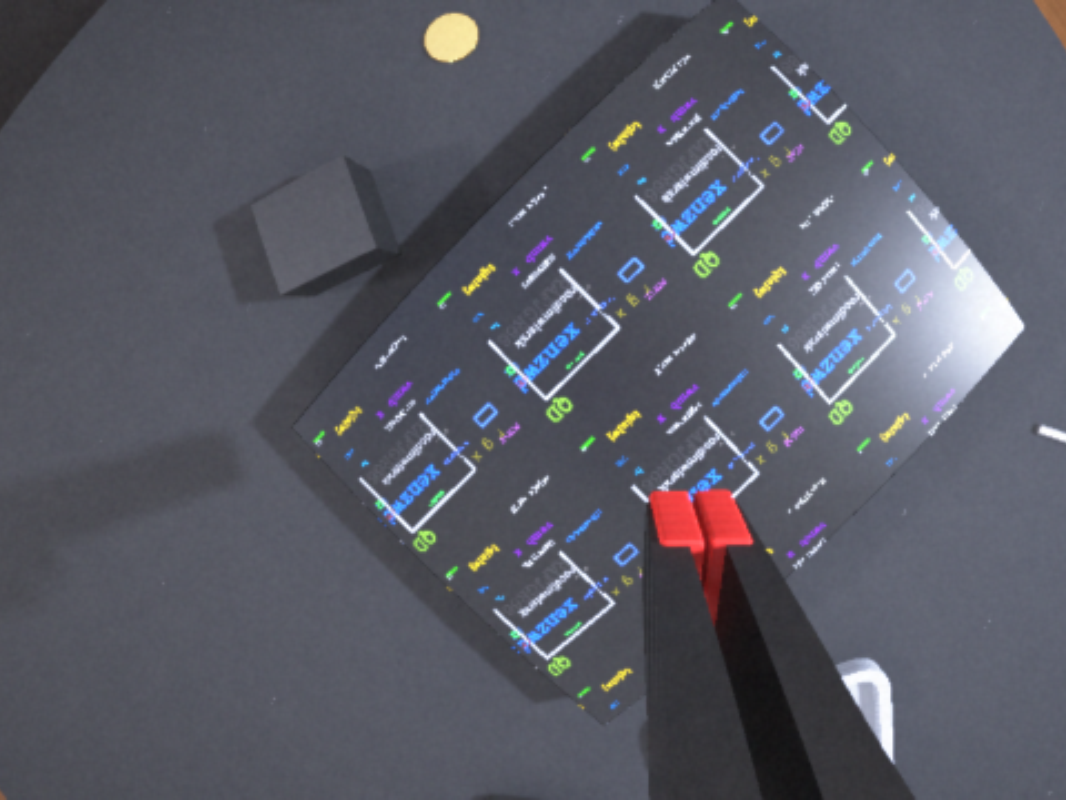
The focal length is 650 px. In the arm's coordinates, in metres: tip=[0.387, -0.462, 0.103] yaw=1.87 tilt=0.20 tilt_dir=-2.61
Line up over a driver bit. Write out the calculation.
Driver bit: at (1060, 436)
Spot straight below the gripper: (650, 428)
Offset right in the image ~ 0.202 m
Offset up in the image ~ -0.008 m
Image right, in the arm's axes = (cos(yaw), sin(yaw)) = (cos(1.87), sin(1.87)) = (-0.295, 0.956)
Image up, in the arm's axes = (-sin(yaw), cos(yaw)) = (-0.956, -0.295)
Move = offset right * image right + offset up * image up = 0.202 * (-0.295, 0.956) + (-0.008) * (-0.956, -0.295) = (-0.052, 0.195) m
New position = tip + move = (0.387, -0.462) + (-0.052, 0.195) = (0.335, -0.267) m
Distance to move = sqrt((-0.052)**2 + 0.195**2) = 0.202 m
Lined up already (within 0.02 m)? 0.202 >= 0.02, so no
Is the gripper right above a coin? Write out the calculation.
Coin: at (451, 38)
Spot straight below the gripper: (650, 428)
Offset right in the image ~ -0.081 m
Offset up in the image ~ 0.160 m
Image right, in the arm's axes = (cos(yaw), sin(yaw)) = (cos(1.87), sin(1.87)) = (-0.295, 0.956)
Image up, in the arm's axes = (-sin(yaw), cos(yaw)) = (-0.956, -0.295)
Move = offset right * image right + offset up * image up = -0.081 * (-0.295, 0.956) + 0.160 * (-0.956, -0.295) = (-0.129, -0.125) m
New position = tip + move = (0.387, -0.462) + (-0.129, -0.125) = (0.258, -0.587) m
Distance to move = sqrt((-0.129)**2 + (-0.125)**2) = 0.180 m
Lined up (within 0.02 m)? 0.180 >= 0.02, so no
